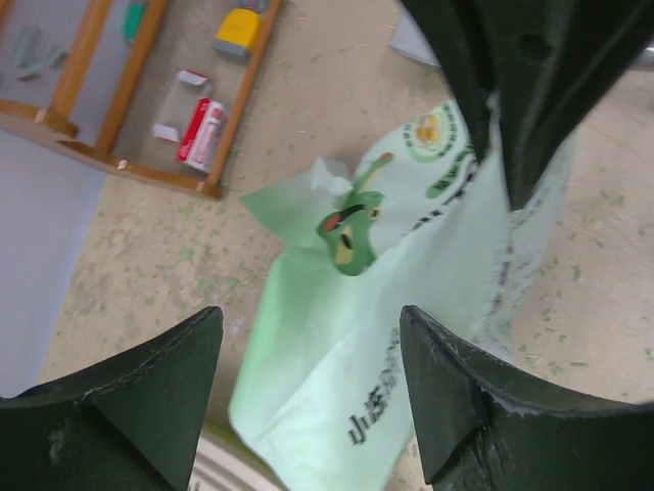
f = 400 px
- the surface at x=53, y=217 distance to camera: 456 mm
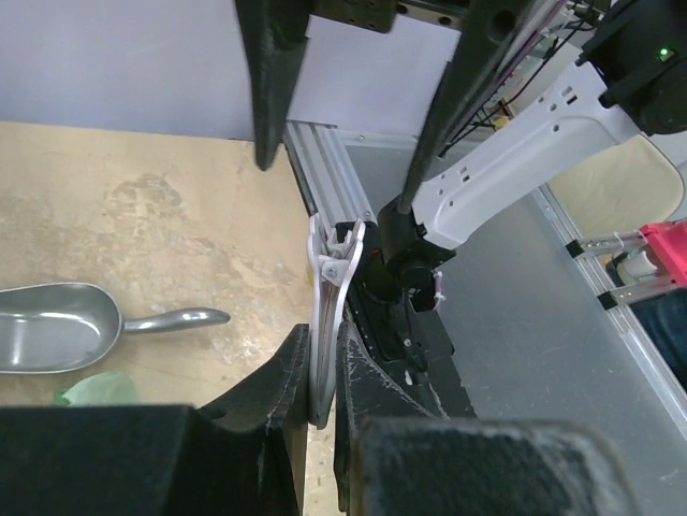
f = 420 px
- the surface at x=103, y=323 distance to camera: 382 mm
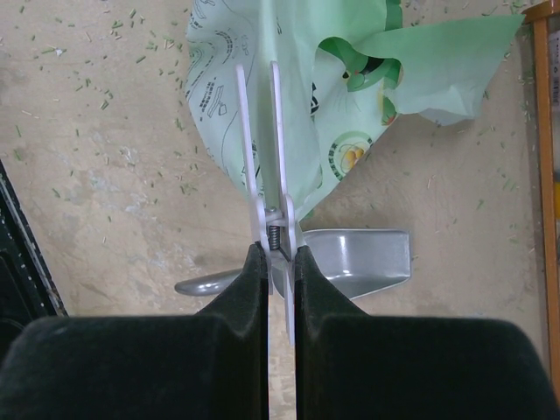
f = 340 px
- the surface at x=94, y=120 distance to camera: 336 mm
